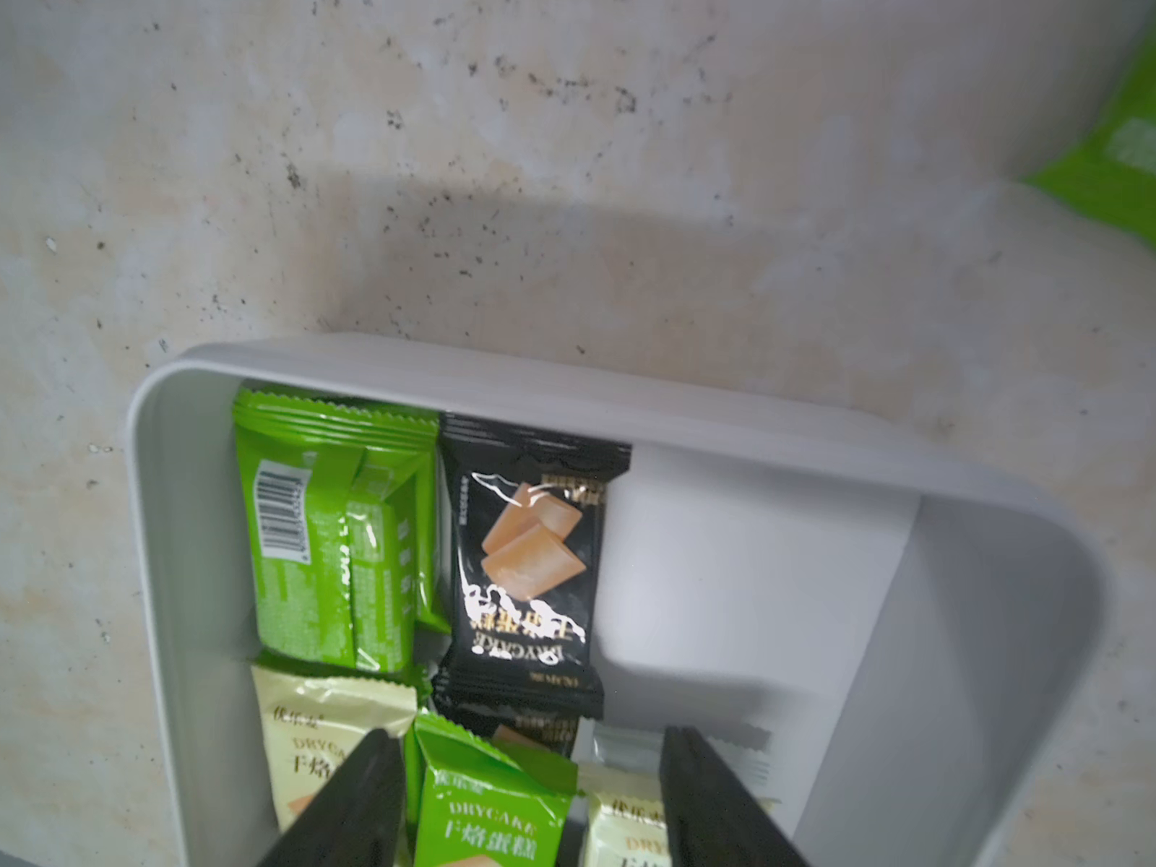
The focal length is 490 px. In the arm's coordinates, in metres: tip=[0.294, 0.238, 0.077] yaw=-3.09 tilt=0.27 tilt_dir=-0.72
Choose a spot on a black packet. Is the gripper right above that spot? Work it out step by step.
Black packet: pixel (527, 572)
Going straight down, the gripper lands at: (569, 597)
Gap right in the picture ≈ -0.012 m
Gap up in the picture ≈ 0.007 m
Picture right, in the arm's axes = (cos(yaw), sin(yaw)) = (cos(-3.09), sin(-3.09)) = (-0.999, -0.052)
Picture up, in the arm's axes = (-sin(yaw), cos(yaw)) = (0.052, -0.999)
Move = gap right × picture right + gap up × picture up = -0.012 × (-0.999, -0.052) + 0.007 × (0.052, -0.999) = (0.012, -0.006) m
Target = tip + move = (0.294, 0.238) + (0.012, -0.006) = (0.306, 0.232) m
Length of the move = √(0.012² + (-0.006)²) = 0.013 m
Lined up (within 0.02 m)? 0.013 < 0.02, so yes
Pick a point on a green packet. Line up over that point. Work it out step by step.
Green packet: pixel (488, 814)
Going straight down, the gripper lands at: (569, 597)
Gap right in the picture ≈ -0.020 m
Gap up in the picture ≈ -0.059 m
Picture right, in the arm's axes = (cos(yaw), sin(yaw)) = (cos(-3.09), sin(-3.09)) = (-0.999, -0.052)
Picture up, in the arm's axes = (-sin(yaw), cos(yaw)) = (0.052, -0.999)
Move = gap right × picture right + gap up × picture up = -0.020 × (-0.999, -0.052) + (-0.059) × (0.052, -0.999) = (0.017, 0.060) m
Target = tip + move = (0.294, 0.238) + (0.017, 0.060) = (0.311, 0.298) m
Length of the move = √(0.017² + 0.060²) = 0.062 m
Lined up already (within 0.02 m)? 0.062 ≥ 0.02, so no
